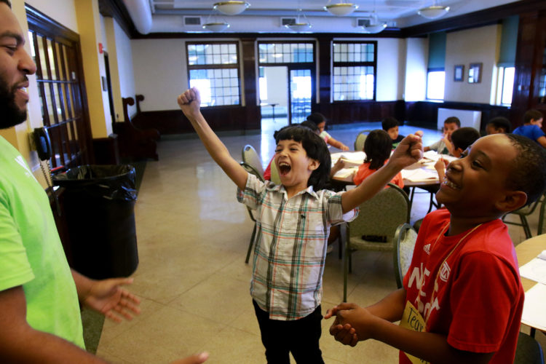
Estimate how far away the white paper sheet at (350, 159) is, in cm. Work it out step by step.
Edge pixels: (331, 159), (365, 158)
Real size ≈ 37.3 cm
Size in pixels = √((365 − 331)² + (159 − 158)²) = 34 px
Focal length ≈ 380 px
Depth = focal length × real size ÷ size in pixels = 380 × 37.3 ÷ 34 = 416.9 cm
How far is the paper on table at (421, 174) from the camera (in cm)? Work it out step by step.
Edge pixels: (402, 175), (437, 174)
Real size ≈ 31.4 cm
Size in pixels = √((437 − 402)² + (175 − 174)²) = 35 px
Depth = focal length × real size ÷ size in pixels = 380 × 31.4 ÷ 35 = 340.9 cm
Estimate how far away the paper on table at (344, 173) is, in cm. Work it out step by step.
Edge pixels: (333, 177), (357, 168)
Real size ≈ 23.5 cm
Size in pixels = √((357 − 333)² + (177 − 168)²) = 26 px
Depth = focal length × real size ÷ size in pixels = 380 × 23.5 ÷ 26 = 343.5 cm
